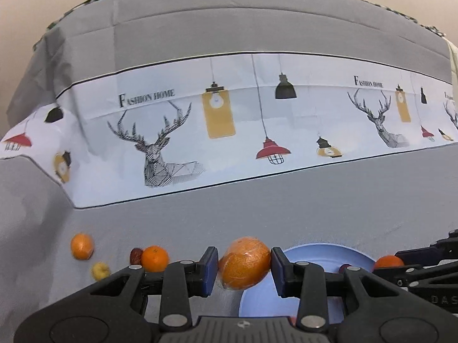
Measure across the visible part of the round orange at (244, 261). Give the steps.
Real span ≈ 3.5 cm
Endpoints: (244, 236), (244, 288)
Apparent span = 288 − 236 = 52 px
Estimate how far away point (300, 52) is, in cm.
50.7
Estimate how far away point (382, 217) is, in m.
0.362
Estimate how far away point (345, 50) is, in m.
0.534
